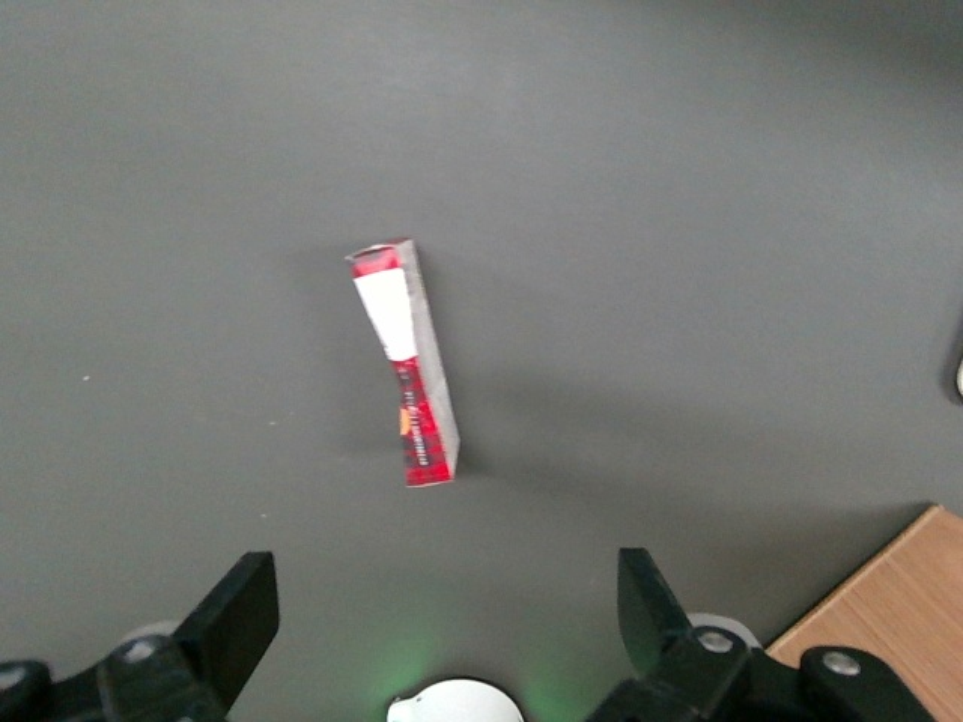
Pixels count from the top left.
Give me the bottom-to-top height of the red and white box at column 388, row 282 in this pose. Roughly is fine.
approximately 0.11m
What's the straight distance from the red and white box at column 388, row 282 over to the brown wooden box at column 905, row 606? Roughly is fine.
approximately 0.57m
